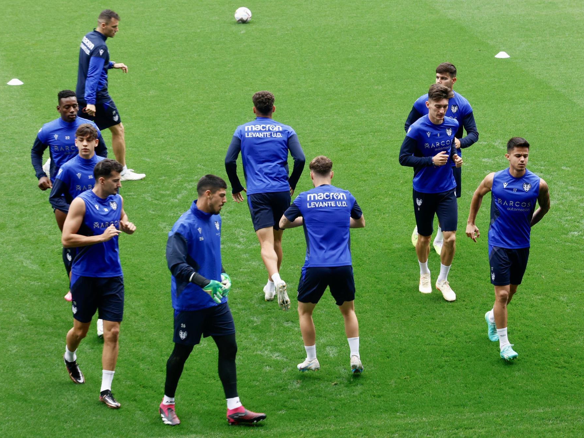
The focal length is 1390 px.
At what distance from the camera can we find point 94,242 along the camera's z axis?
11.8 meters

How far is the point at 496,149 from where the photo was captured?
2325 cm

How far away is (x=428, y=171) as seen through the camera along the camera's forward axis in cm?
1563

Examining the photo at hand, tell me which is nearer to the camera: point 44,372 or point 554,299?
point 44,372

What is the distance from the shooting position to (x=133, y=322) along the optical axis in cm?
1513

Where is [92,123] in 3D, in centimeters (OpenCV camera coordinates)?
(-216, -104, 1514)

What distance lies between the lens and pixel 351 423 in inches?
464

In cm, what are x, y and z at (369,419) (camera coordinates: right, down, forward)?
(66, 170, 1185)

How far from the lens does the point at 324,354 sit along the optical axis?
13994 mm

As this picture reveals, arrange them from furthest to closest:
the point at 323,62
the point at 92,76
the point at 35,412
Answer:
the point at 323,62
the point at 92,76
the point at 35,412

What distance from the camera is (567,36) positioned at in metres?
33.3

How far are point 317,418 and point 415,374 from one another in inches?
61.1

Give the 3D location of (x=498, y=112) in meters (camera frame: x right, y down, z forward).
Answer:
(3.84, -1.98, 25.96)

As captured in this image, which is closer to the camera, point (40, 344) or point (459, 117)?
point (40, 344)

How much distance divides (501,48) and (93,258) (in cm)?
2132

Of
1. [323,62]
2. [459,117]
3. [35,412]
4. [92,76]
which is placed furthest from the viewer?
[323,62]

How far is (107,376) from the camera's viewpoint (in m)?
12.2

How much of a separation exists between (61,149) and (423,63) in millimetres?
16259

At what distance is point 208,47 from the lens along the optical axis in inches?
1293

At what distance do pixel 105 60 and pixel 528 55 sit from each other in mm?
13287

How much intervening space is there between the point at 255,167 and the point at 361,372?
3153 millimetres

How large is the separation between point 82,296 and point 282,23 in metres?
23.9
